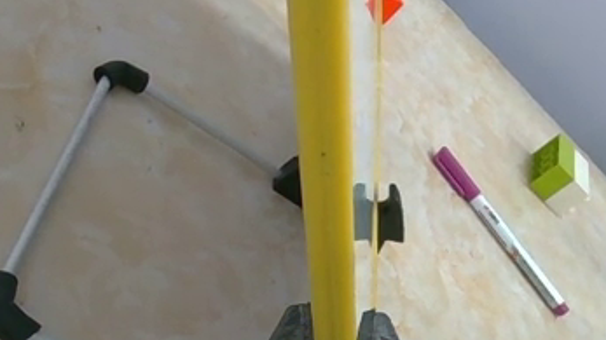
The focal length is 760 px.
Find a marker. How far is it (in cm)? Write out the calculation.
Position in the image: (446, 163)
Edges: (437, 151), (565, 315)
Apparent size = sqrt((565 - 437)^2 + (315 - 151)^2) = 208 px
True size: about 14.3 cm
Distance = focal length * true size / apparent size = 760 * 14.3 / 208 = 52.2 cm
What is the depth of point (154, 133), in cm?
33.6
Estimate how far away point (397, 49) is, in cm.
59.8
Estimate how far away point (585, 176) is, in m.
0.636
